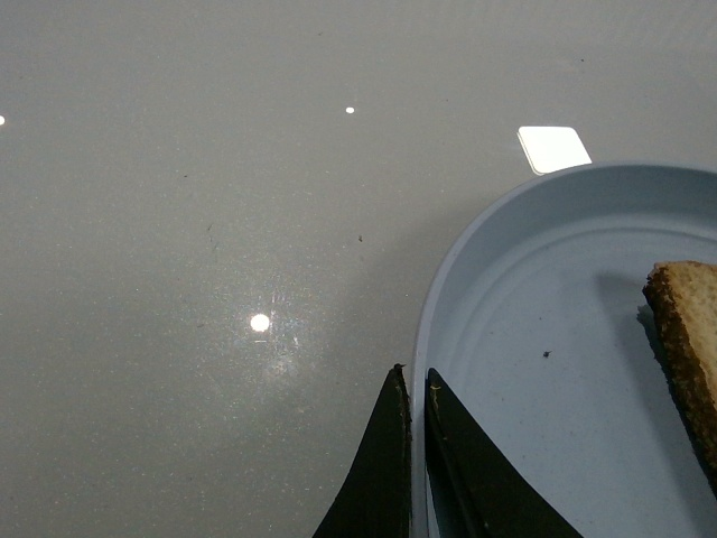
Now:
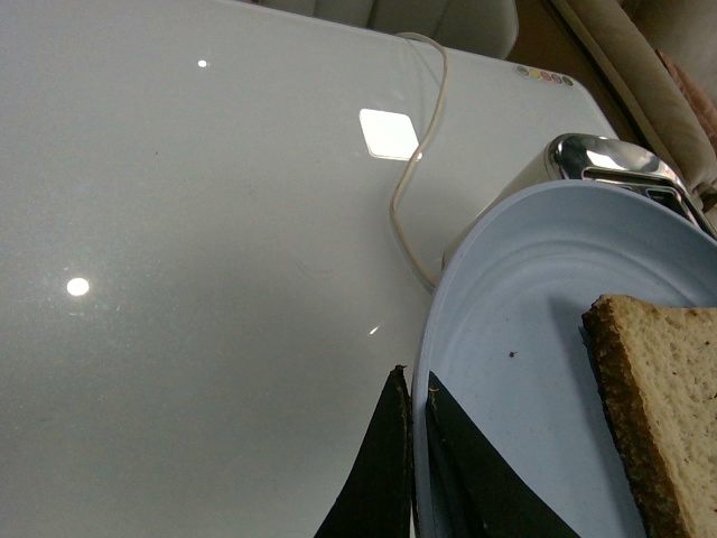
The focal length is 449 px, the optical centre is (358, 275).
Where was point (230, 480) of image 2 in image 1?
out of view
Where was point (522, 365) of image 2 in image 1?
moved
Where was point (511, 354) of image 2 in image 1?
moved
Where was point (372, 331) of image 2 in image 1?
out of view
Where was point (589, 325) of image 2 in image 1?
moved
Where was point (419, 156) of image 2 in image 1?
out of view
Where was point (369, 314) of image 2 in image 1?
out of view
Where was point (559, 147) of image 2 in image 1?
out of view
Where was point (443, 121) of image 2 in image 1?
out of view
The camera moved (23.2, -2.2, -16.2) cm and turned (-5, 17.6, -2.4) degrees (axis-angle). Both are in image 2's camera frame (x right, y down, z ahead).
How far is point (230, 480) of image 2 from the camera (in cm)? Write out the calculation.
In image 1: out of view, so can't triangulate
Estimated depth ≈ 30.7 cm
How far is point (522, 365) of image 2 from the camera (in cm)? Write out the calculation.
In image 1: it moved, so can't triangulate
Estimated depth ≈ 13.7 cm
